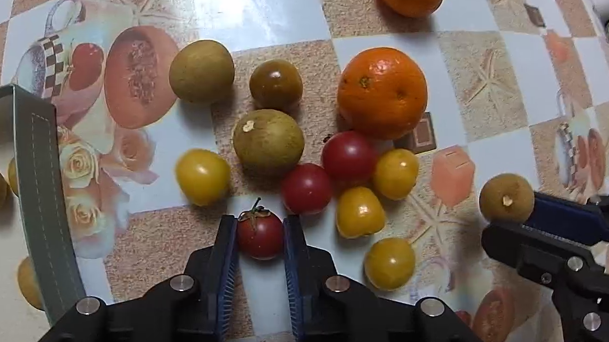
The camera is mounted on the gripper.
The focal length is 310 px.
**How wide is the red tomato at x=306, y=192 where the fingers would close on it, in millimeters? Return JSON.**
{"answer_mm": 19}

